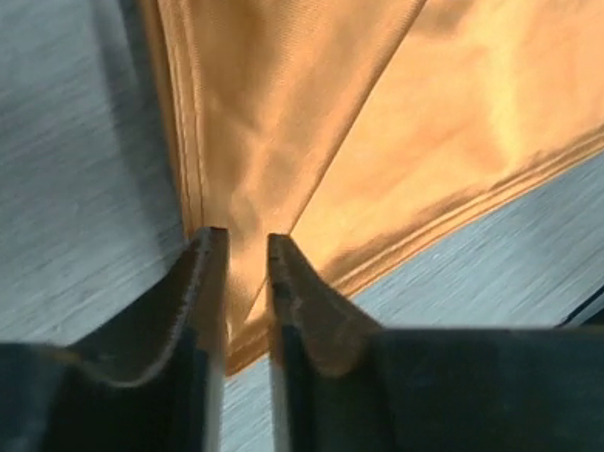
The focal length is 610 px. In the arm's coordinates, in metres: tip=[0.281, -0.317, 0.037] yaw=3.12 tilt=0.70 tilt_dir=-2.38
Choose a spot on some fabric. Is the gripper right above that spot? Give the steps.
Fabric: at (416, 2)
Going straight down, the gripper lands at: (209, 212)
Error right in the picture ≈ 0.070 m
Error up in the picture ≈ 0.051 m
Picture right, in the arm's axes = (cos(yaw), sin(yaw)) = (cos(3.12), sin(3.12)) = (-1.000, 0.022)
Picture up, in the arm's axes = (-sin(yaw), cos(yaw)) = (-0.022, -1.000)
Move = error right · picture right + error up · picture up = 0.070 · (-1.000, 0.022) + 0.051 · (-0.022, -1.000) = (-0.071, -0.049) m
New position = tip + move = (0.281, -0.317) + (-0.071, -0.049) = (0.210, -0.366) m
Distance to move = √((-0.071)² + (-0.049)²) = 0.086 m
Lined up (within 0.02 m)? 0.086 ≥ 0.02, so no
